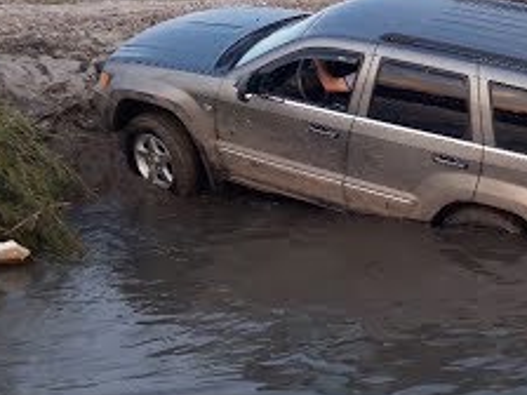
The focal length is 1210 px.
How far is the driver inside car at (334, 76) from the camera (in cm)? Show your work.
Edge pixels: (315, 73), (356, 74)
True size ≈ 30.9 cm
Size in pixels = √((356 - 315)² + (74 - 73)²) = 41 px
Distance = focal length · true size / size in pixels = 1210 · 30.9 / 41 = 911.9 cm
